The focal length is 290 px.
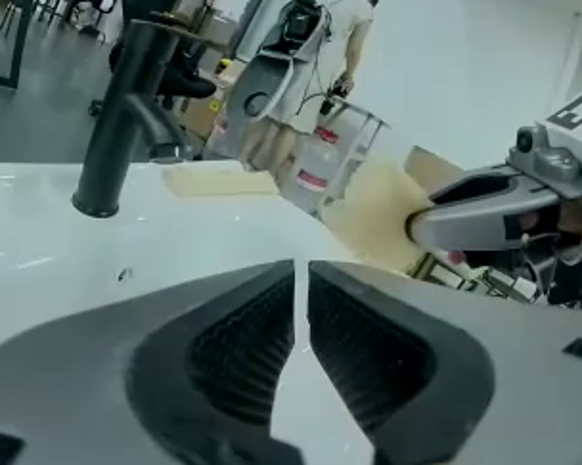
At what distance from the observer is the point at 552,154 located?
6.98 inches

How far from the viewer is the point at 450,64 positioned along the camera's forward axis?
6.131 ft

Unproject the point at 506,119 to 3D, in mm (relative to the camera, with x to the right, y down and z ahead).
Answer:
(1738, -771, 1840)

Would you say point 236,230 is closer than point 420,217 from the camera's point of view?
No

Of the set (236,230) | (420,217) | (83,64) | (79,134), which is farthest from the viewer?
(83,64)

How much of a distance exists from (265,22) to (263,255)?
3.427m

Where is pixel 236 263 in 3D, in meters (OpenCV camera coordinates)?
(-0.061, 0.036, 0.340)

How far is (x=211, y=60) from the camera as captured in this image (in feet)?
9.767

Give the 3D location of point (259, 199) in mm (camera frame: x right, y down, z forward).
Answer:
(-51, -50, 466)

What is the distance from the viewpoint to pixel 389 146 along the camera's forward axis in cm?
228.5

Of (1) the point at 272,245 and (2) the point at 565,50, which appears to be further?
(2) the point at 565,50

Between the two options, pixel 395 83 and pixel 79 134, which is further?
pixel 395 83

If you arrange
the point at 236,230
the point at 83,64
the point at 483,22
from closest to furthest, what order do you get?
the point at 236,230 → the point at 483,22 → the point at 83,64

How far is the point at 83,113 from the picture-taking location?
1415mm

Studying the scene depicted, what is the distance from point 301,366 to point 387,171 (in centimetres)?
18.7

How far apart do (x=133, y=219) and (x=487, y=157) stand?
2.497 metres

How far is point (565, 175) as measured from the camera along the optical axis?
0.534 ft

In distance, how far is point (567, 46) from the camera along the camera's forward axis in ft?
4.635

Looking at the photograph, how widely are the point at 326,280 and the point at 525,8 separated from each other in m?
2.911

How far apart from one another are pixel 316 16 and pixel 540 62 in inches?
76.74

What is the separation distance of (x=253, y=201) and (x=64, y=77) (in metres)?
2.283

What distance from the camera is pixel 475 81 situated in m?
1.837

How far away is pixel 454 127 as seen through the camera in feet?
6.662
